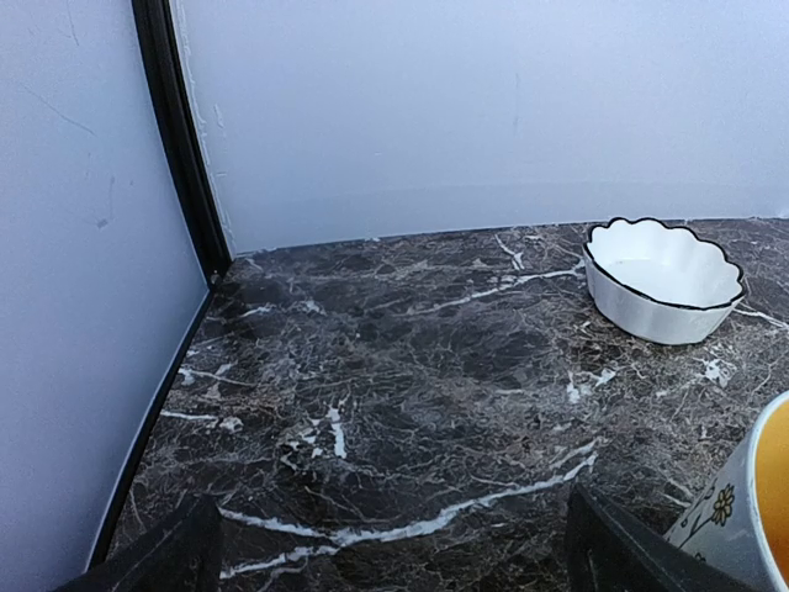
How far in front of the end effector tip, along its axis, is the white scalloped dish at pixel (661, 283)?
23.1 cm forward.
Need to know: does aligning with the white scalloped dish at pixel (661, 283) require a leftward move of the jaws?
No
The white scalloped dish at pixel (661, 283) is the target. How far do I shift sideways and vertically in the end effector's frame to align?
23.7 cm right and 2.9 cm down.
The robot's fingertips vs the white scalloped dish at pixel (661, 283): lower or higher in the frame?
Lower.
